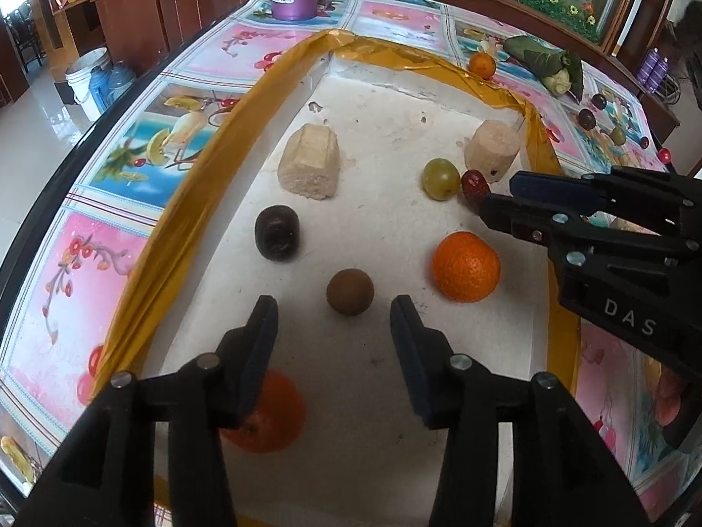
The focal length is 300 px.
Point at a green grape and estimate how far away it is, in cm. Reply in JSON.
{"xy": [440, 175], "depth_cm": 16.8}
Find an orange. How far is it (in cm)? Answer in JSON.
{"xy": [465, 266], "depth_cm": 12.6}
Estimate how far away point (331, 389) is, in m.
0.120
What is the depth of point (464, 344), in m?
0.133
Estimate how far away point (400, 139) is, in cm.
20.7
